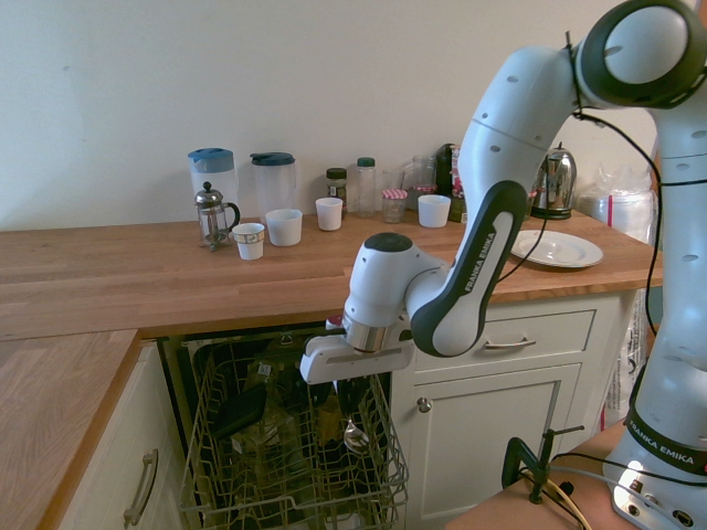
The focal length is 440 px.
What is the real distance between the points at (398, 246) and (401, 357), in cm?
23.2
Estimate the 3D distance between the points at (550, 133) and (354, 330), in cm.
39.1
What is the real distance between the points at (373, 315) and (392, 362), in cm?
14.4
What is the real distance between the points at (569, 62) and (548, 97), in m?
0.063
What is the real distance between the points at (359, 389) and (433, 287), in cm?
26.4
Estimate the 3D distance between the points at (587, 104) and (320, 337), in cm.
48.6
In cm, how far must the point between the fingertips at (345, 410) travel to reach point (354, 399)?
3.9
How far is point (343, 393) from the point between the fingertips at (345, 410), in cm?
5.5
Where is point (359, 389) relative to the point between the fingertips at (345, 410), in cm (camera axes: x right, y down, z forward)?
2.6, -4.7, -3.0
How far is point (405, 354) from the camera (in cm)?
78.6
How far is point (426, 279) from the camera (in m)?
0.665
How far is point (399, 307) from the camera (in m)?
0.697
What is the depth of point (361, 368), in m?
0.756
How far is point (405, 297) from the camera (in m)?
0.677
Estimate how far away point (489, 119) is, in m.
0.548
